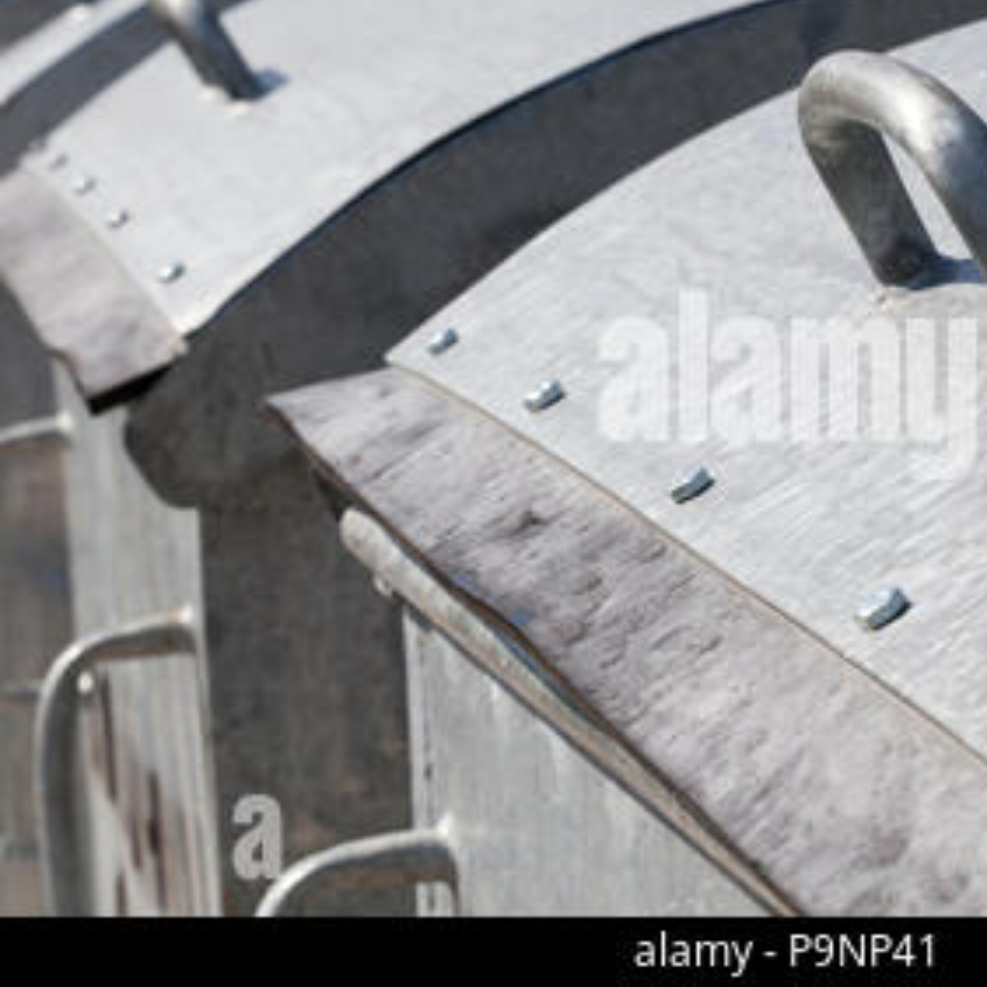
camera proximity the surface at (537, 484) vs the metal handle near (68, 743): the surface at (537, 484)
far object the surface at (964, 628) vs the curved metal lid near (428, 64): the curved metal lid near (428, 64)
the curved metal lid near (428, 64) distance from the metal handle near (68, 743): 0.58 m
